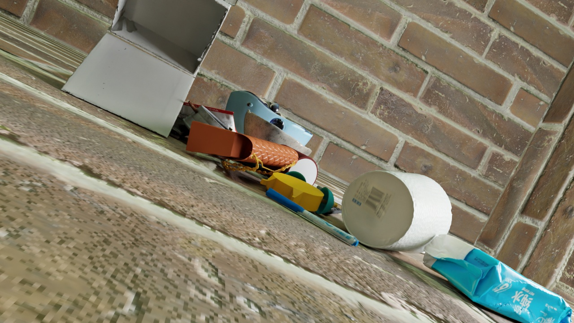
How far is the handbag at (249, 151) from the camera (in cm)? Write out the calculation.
Opposite edges: (188, 135), (295, 164)
True span ≈ 17.5 cm
Span in the image = √((295 − 188)² + (164 − 135)²) = 111 px
Focal length ≈ 410 px
Depth = focal length × true span ÷ span in the image = 410 × 17.5 ÷ 111 = 64.6 cm
